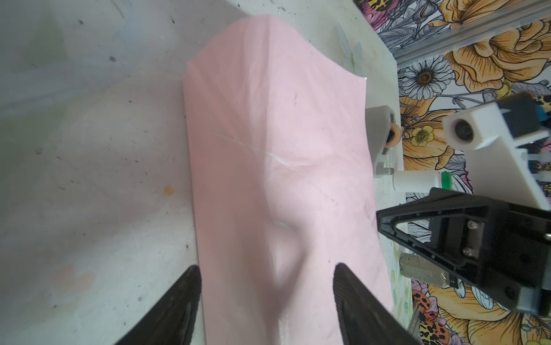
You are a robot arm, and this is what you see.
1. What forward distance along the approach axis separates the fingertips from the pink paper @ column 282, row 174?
16 millimeters
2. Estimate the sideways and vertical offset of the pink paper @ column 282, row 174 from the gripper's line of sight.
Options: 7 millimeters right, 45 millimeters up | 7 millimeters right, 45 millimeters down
7 millimeters right, 45 millimeters up
